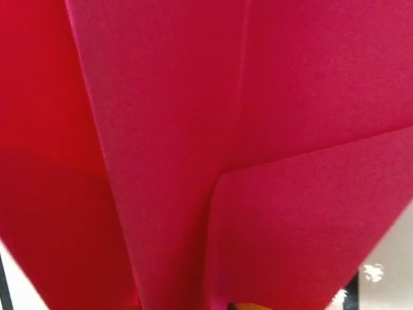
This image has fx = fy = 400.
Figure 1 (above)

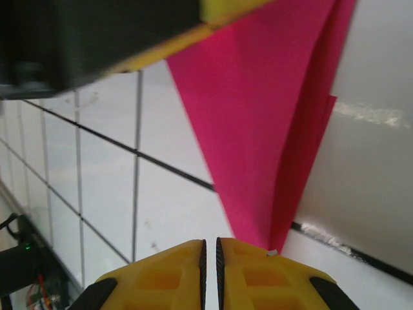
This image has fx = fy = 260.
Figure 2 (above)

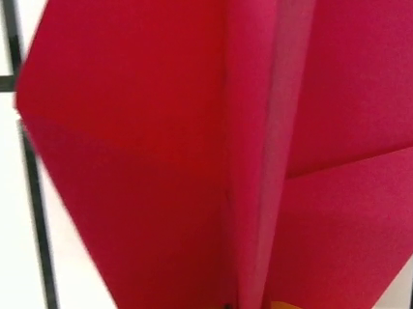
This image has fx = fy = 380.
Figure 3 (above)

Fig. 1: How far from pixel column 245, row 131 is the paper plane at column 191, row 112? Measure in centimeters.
Around 1.7 centimeters

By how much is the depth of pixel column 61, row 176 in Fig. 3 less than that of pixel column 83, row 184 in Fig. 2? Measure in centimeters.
18.0 centimeters

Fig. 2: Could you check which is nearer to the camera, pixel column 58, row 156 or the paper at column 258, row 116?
The paper at column 258, row 116

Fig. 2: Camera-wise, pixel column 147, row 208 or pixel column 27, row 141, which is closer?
Pixel column 147, row 208

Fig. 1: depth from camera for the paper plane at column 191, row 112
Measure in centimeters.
Around 7.5 centimeters

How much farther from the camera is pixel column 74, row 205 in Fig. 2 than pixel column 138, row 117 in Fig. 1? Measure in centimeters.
21.6 centimeters

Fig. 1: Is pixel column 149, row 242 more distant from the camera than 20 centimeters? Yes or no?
No

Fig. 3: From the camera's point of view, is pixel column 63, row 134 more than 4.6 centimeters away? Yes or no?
Yes

